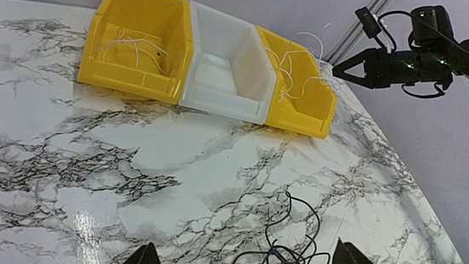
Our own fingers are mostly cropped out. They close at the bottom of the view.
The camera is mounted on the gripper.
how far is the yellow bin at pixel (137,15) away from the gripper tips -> approximately 0.406 metres
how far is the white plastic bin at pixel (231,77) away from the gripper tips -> approximately 0.396 metres
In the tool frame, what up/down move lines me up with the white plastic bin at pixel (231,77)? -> down 0.060 metres
